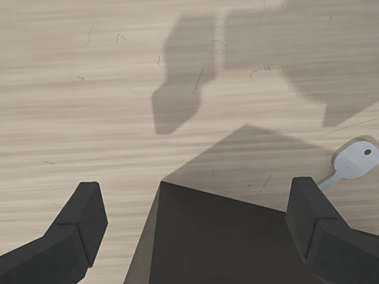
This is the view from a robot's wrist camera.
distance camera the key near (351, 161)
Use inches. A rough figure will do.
6 in
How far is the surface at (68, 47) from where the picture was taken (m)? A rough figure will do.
0.12 m
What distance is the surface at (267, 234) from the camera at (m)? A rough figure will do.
0.15 m
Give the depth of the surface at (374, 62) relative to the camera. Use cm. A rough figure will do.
13 cm
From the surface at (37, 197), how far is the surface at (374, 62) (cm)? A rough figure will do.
20 cm
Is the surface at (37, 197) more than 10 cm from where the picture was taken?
yes
